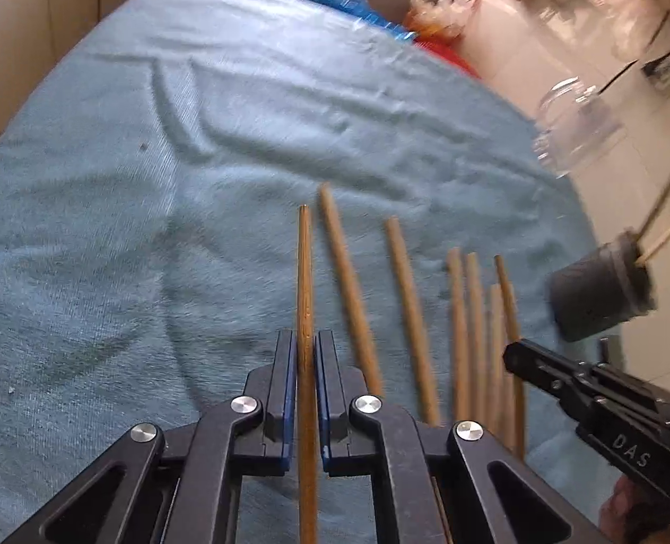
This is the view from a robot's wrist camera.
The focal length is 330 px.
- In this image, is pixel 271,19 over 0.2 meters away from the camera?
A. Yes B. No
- A
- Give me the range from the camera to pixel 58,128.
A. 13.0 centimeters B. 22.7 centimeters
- A
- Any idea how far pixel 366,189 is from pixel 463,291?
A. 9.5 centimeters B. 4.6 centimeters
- A
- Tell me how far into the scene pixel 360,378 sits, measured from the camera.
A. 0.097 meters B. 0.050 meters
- A
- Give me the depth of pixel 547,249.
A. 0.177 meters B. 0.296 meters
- B
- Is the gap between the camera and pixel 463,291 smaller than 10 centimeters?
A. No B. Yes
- A
